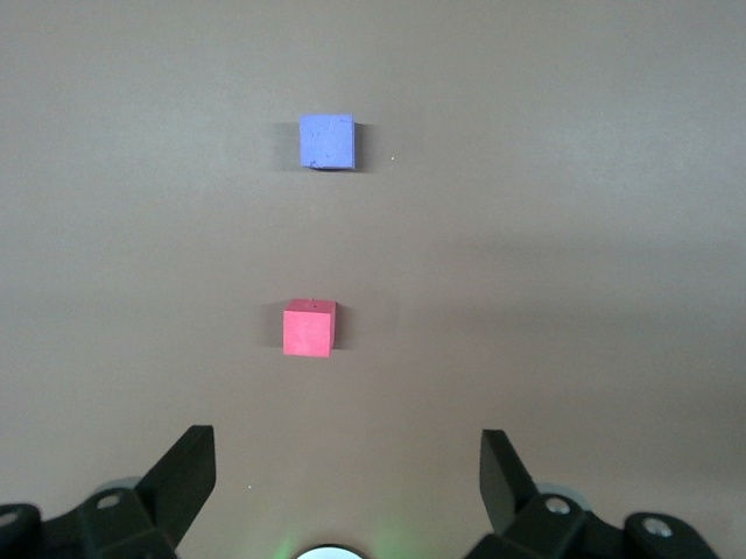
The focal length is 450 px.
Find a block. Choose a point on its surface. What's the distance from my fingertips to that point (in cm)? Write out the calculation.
Where the fingertips would meet: at (348, 455), depth ≈ 16.4 cm
Block: at (328, 134), depth ≈ 52.2 cm
Forward = object depth − fingertip depth = 52.2 − 16.4 = 35.8 cm
Right of the fingertips ≈ -4.6 cm
Down from the fingertips ≈ -23.6 cm
Total distance = √(forward² + right² + down²) = √(35.8² + (-4.6)² + (-23.6)²) = 43.1 cm
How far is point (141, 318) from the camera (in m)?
0.632
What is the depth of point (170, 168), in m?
0.588
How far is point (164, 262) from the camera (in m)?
0.615
